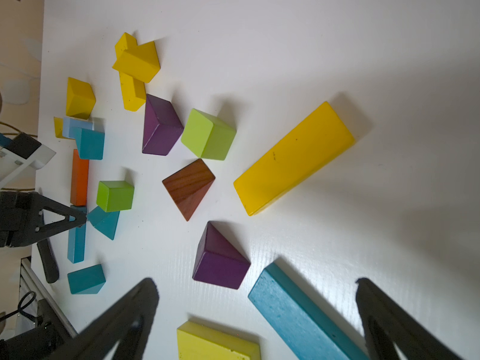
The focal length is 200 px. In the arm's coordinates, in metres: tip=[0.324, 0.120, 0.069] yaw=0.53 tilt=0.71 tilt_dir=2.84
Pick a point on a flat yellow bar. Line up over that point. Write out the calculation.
Flat yellow bar: at (216, 343)
Going straight down, the gripper lands at: (298, 252)
Gap right in the picture ≈ -0.069 m
Gap up in the picture ≈ -0.081 m
Picture right, in the arm's axes = (cos(yaw), sin(yaw)) = (cos(0.53), sin(0.53)) = (0.863, 0.506)
Picture up, in the arm's axes = (-sin(yaw), cos(yaw)) = (-0.506, 0.863)
Move = gap right × picture right + gap up × picture up = -0.069 × (0.863, 0.506) + (-0.081) × (-0.506, 0.863) = (-0.019, -0.105) m
New position = tip + move = (0.324, 0.120) + (-0.019, -0.105) = (0.305, 0.015) m
Distance to move = √((-0.019)² + (-0.105)²) = 0.107 m
Already lined up (within 0.02 m)? 0.107 ≥ 0.02, so no
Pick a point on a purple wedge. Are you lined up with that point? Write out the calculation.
Purple wedge: at (220, 259)
Going straight down, the gripper lands at: (298, 252)
Gap right in the picture ≈ -0.058 m
Gap up in the picture ≈ -0.009 m
Picture right, in the arm's axes = (cos(yaw), sin(yaw)) = (cos(0.53), sin(0.53)) = (0.863, 0.506)
Picture up, in the arm's axes = (-sin(yaw), cos(yaw)) = (-0.506, 0.863)
Move = gap right × picture right + gap up × picture up = -0.058 × (0.863, 0.506) + (-0.009) × (-0.506, 0.863) = (-0.045, -0.037) m
New position = tip + move = (0.324, 0.120) + (-0.045, -0.037) = (0.279, 0.083) m
Distance to move = √((-0.045)² + (-0.037)²) = 0.058 m
Lined up (within 0.02 m)? 0.058 ≥ 0.02, so no
